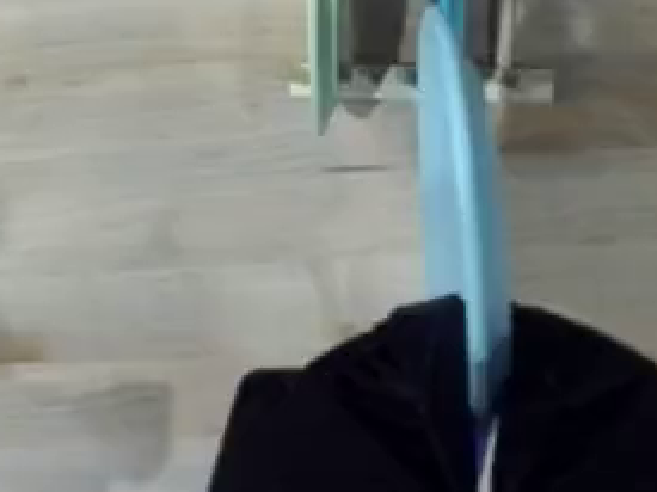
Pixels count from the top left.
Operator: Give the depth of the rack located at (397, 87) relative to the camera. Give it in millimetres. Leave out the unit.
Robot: 415
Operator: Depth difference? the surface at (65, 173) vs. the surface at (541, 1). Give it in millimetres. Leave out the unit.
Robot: 65
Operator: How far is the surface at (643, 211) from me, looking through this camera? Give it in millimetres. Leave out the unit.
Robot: 414
